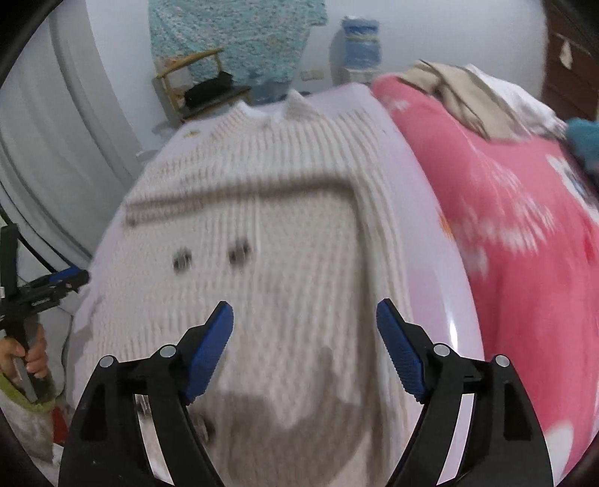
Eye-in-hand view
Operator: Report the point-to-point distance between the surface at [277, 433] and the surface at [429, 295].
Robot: Roughly 6.4 inches in a straight line.
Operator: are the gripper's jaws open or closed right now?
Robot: The jaws are open, with a gap between the two blue pads.
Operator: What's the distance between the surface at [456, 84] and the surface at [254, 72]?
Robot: About 57.7 inches apart.
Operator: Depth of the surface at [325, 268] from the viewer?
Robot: 7.9 inches or so.
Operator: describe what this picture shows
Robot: A gripper with blue-padded jaws hovers over a pale knit garment laid on a light table, with a pink patterned cover to the right, a chair and water jug at the back, and a hand holding another gripper at the left edge.
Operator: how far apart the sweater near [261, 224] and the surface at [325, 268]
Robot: The distance is about 3.5 inches.
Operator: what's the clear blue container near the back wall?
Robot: It's a large water jug, like the kind used on a dispenser.
